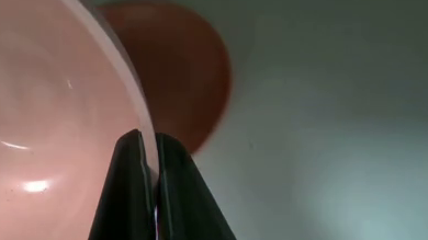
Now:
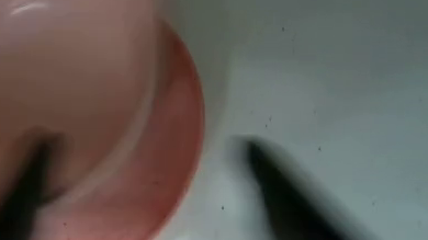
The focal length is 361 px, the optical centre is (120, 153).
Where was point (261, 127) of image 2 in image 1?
[279, 93]
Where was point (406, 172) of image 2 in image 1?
[399, 117]
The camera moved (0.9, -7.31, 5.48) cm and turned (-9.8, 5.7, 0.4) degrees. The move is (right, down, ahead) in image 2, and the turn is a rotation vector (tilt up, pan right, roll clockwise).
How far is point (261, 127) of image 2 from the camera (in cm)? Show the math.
Same point in image 1: (279, 93)
Lens distortion: small
Without the rotation = (279, 93) rotated by (9.8, -5.7, -0.4) degrees = (243, 30)
Shift in y = 30 - 127 = -97 px
Pixels from centre = 30 - 153 = -123 px
Depth = (focal length * move down - pixels from centre * move ahead) / shift = (361 * (-7.31) - (-123) * 5.48) / (-97) = (-2638.91 - (-674.04)) / (-97) = -1964.87 / (-97) = 20.3 cm
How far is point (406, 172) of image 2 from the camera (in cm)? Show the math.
Same point in image 1: (399, 117)
Lens distortion: too large to triangulate
Depth by eye ~ 18.0 cm
